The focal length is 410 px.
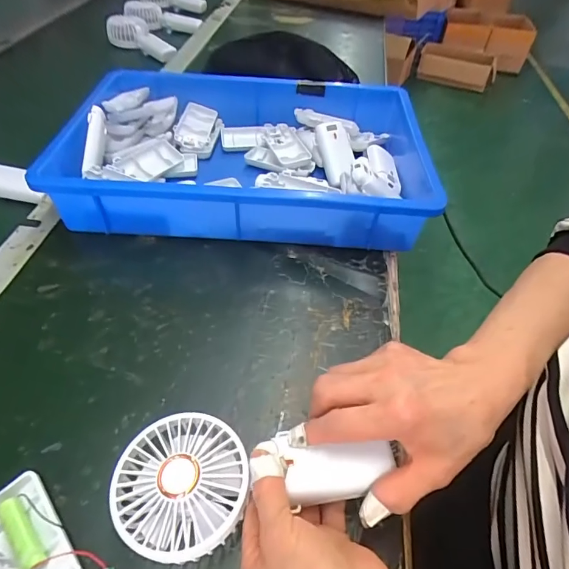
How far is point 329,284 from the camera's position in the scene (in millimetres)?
442

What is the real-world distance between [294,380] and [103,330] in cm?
18.9

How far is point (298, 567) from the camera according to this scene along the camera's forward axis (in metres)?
0.208

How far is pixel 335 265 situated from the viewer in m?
0.458

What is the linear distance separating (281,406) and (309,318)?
99mm

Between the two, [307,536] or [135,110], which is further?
[135,110]

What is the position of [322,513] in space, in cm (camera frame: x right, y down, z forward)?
(2.5, 15.2, 27.2)

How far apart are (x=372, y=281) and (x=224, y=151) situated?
12.11 inches

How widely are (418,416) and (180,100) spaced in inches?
23.89

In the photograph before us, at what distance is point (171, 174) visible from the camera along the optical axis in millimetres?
541

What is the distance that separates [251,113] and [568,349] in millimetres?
545

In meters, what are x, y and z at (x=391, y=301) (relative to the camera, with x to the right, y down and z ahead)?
(0.113, 0.018, 0.430)

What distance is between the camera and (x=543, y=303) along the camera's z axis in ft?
0.999

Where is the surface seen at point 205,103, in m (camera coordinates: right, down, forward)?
(-0.124, -0.283, 0.639)

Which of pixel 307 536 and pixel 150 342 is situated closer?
pixel 307 536

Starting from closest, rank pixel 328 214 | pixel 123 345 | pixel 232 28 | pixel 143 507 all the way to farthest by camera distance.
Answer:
pixel 143 507
pixel 123 345
pixel 328 214
pixel 232 28

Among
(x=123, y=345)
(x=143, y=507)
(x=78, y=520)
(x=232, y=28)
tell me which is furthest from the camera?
(x=232, y=28)

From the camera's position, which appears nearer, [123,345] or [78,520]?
[78,520]

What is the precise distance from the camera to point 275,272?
17.64 inches

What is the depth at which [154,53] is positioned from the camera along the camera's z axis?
3.189ft

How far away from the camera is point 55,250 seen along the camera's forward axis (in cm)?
46.2

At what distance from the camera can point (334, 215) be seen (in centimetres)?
42.6

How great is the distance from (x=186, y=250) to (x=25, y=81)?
2.872ft
